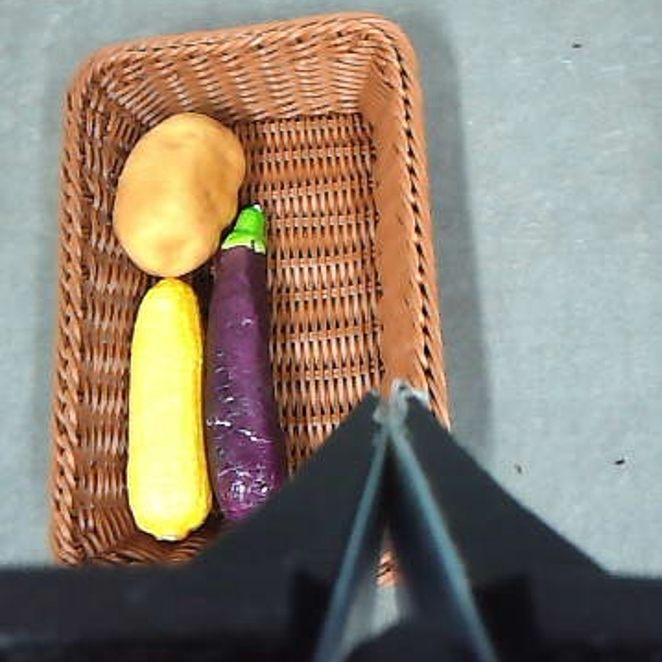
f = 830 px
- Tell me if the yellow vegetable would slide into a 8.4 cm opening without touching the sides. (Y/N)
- Y
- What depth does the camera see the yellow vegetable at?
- 41.9 cm
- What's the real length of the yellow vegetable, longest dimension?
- 13.0 cm
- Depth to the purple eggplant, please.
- 42.1 cm
